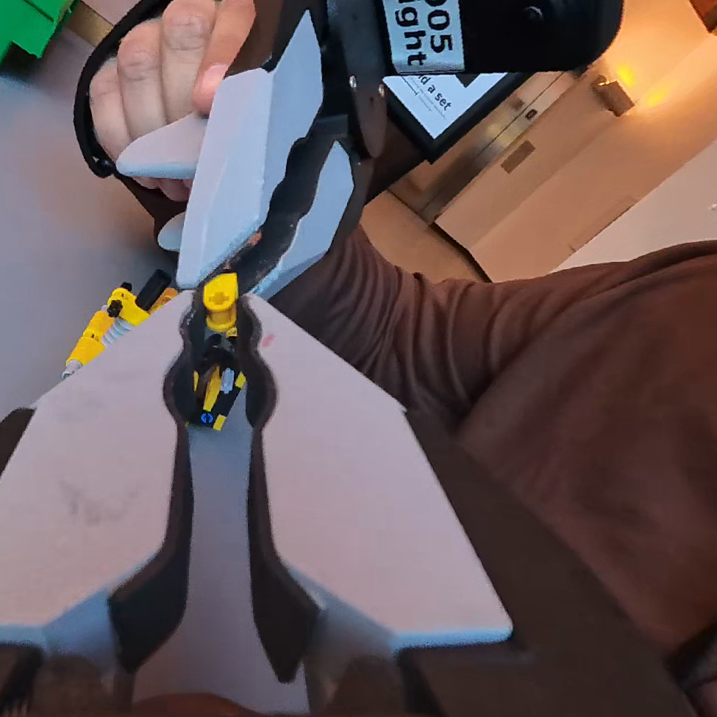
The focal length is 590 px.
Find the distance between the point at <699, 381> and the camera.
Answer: Approx. 353 millimeters
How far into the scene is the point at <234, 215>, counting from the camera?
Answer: Approx. 145 millimeters
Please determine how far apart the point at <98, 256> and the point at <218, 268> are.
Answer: Approx. 171 millimeters
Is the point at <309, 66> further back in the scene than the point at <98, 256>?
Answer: No
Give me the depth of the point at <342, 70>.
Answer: Approx. 206 millimeters
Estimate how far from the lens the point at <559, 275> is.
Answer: Approx. 458 millimeters
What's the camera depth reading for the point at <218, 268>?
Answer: Approx. 142 millimeters
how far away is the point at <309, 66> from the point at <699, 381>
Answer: Approx. 269 millimeters
